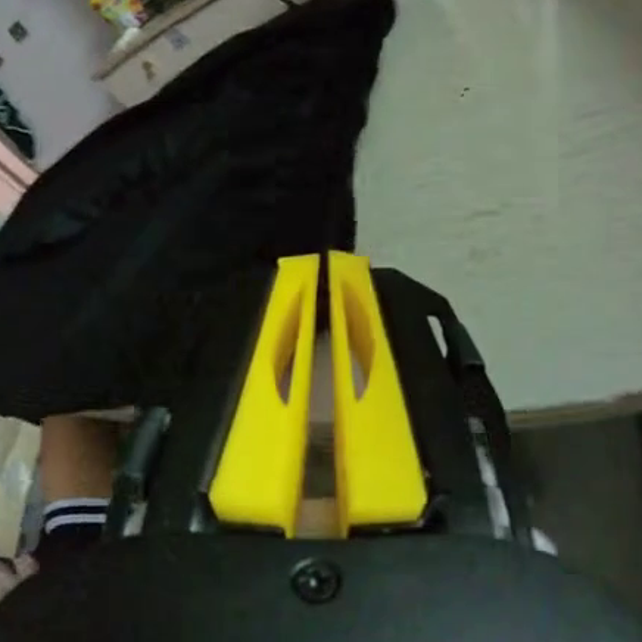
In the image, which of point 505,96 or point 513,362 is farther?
point 505,96

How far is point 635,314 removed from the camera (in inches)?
5.57

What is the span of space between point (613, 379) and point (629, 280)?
4.4 centimetres

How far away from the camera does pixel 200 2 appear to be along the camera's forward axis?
103.9 cm

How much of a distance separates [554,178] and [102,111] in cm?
261.1

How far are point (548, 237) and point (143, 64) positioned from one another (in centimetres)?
157.0

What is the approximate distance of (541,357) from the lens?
0.159 metres

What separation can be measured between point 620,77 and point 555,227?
12.5 cm

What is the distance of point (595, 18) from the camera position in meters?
0.215

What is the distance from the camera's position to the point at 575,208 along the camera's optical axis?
0.176m

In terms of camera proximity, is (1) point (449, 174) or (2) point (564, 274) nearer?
(2) point (564, 274)

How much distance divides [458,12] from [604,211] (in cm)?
26.9

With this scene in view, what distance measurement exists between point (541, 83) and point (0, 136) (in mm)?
3232

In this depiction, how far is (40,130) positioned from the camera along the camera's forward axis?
2214 mm

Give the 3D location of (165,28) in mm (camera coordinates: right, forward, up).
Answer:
(-535, 1118, 958)

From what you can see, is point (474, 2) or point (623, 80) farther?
point (474, 2)

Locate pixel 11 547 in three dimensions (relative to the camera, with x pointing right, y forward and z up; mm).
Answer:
(-671, 704, -521)

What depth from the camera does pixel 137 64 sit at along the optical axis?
1242 millimetres

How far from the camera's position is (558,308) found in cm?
16.2

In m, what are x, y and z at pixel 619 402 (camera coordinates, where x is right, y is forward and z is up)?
(0.116, 0.138, -0.036)

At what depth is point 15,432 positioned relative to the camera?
0.859 m
